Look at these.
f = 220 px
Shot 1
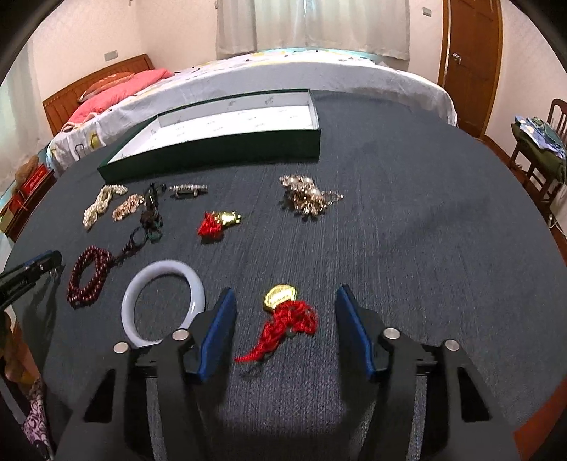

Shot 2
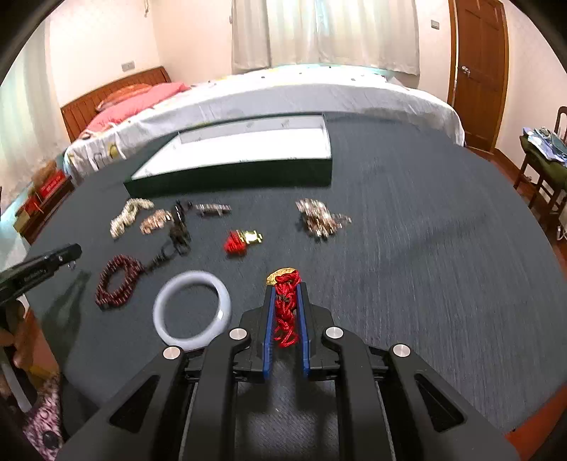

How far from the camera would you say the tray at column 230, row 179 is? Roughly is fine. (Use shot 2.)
roughly 265 mm
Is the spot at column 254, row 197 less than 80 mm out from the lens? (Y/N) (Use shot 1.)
N
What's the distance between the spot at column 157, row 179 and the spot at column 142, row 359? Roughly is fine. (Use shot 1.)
roughly 236 mm
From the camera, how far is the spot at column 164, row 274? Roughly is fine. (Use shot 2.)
roughly 186 mm
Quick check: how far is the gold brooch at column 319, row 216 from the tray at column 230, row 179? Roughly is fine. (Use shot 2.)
roughly 133 mm
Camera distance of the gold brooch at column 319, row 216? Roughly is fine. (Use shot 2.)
roughly 198 mm
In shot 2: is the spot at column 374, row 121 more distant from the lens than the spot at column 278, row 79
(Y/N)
N
